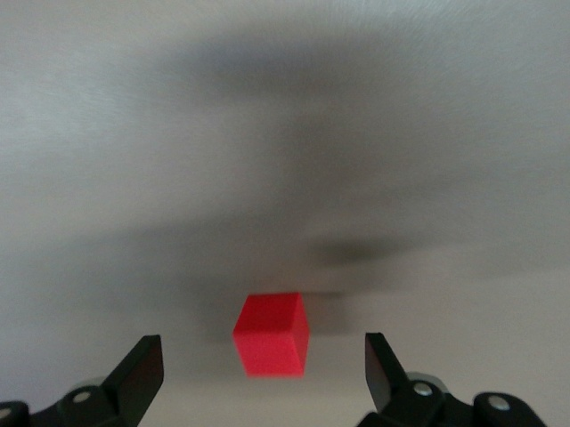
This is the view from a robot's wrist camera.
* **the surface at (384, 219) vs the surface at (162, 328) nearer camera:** the surface at (384, 219)
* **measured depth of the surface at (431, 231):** 7.2 inches
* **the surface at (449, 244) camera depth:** 7.3 inches
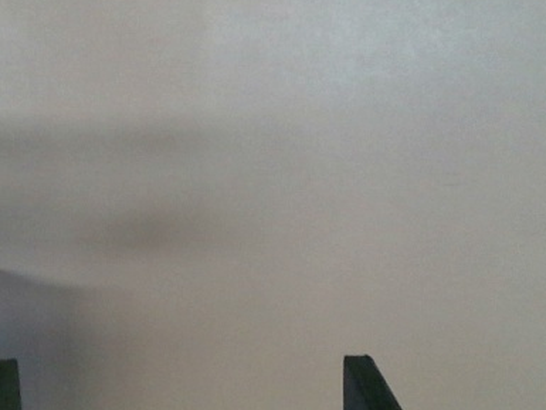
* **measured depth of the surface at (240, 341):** 23.6 inches
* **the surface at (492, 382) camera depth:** 24.1 inches
